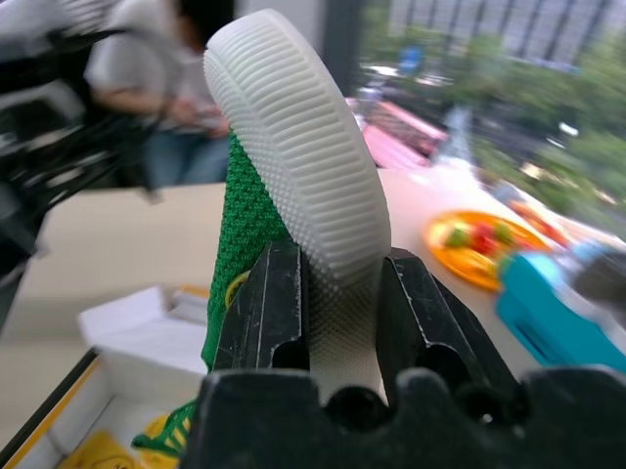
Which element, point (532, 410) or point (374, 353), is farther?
point (374, 353)

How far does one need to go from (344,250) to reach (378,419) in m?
0.033

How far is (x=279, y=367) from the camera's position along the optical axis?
0.206 feet

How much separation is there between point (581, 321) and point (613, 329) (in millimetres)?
27

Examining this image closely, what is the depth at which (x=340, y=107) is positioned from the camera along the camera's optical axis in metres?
0.078

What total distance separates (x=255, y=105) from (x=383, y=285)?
4.6 centimetres

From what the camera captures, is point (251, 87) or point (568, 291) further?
point (568, 291)

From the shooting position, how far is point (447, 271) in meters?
0.532

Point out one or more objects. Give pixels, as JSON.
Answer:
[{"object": "person", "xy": [167, 79]}]

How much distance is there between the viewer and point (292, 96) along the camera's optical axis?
7.7 cm

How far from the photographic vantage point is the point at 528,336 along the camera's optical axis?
1.349 ft

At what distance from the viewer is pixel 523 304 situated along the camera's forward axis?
0.409 metres

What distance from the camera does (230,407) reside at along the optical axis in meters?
0.054

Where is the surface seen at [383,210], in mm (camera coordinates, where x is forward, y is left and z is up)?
(83, -16, 5)

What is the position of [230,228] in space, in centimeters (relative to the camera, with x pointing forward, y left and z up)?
(9.9, 2.0, 0.2)

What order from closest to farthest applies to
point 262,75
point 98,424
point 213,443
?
1. point 213,443
2. point 262,75
3. point 98,424

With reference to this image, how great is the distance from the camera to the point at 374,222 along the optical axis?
8.1 cm
